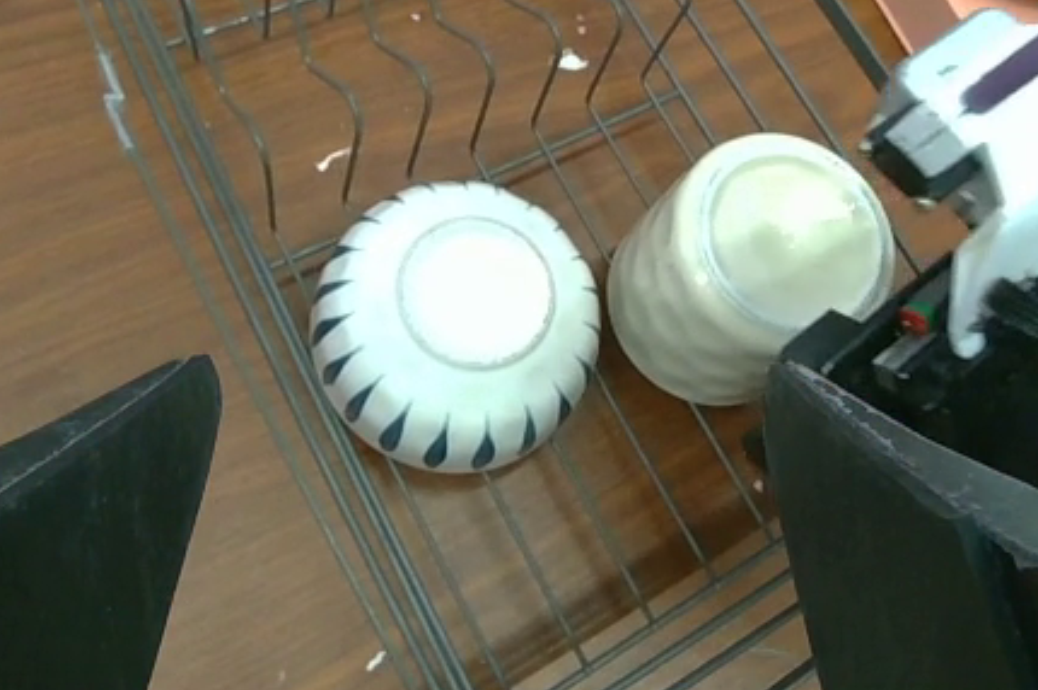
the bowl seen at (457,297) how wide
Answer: About 10.2 centimetres
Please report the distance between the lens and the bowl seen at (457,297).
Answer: About 32.7 centimetres
